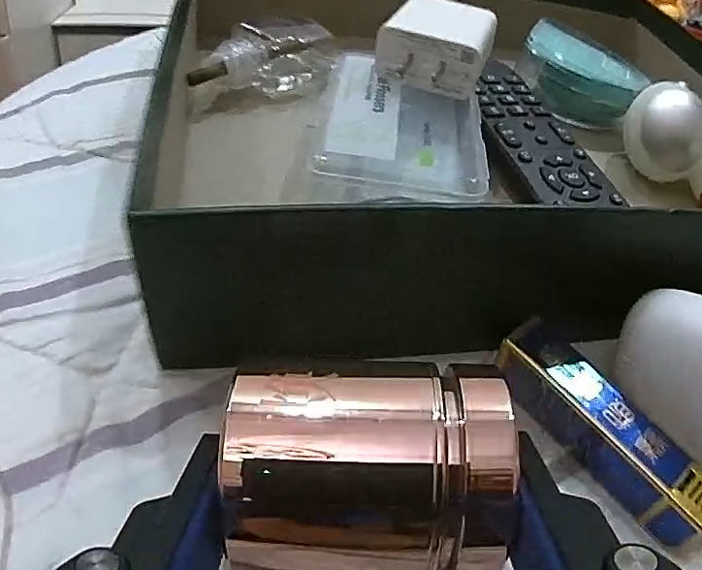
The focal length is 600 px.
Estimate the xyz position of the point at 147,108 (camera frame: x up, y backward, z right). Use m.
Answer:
(0.050, -0.158, -0.058)

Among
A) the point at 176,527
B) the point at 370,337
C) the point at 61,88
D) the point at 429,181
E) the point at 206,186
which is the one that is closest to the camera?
the point at 176,527

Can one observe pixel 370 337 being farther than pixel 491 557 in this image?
Yes

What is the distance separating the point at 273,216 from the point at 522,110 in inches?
6.49

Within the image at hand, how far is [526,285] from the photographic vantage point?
157 mm

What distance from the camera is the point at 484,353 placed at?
177 mm

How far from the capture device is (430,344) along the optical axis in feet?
0.56

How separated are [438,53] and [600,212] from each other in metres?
0.10

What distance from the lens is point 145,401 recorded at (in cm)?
15.3

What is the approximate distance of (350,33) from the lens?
0.32 meters

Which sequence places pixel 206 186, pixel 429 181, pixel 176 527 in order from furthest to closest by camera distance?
pixel 206 186 > pixel 429 181 > pixel 176 527

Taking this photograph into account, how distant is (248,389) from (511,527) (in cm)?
5.3

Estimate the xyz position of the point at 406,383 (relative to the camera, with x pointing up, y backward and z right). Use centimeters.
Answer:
(-1.8, -10.8, 1.0)

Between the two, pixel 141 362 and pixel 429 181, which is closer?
pixel 141 362

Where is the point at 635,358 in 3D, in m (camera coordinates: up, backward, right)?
(-0.020, -0.148, 0.077)

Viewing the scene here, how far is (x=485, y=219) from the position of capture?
13.7 centimetres

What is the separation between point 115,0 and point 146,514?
1254mm

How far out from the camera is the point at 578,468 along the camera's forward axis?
15.2cm

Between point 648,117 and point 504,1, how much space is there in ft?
0.44

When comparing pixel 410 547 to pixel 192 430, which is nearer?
pixel 410 547

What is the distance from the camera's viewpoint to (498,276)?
15.3cm

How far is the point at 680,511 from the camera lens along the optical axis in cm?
12.9

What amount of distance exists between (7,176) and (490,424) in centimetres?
20.7
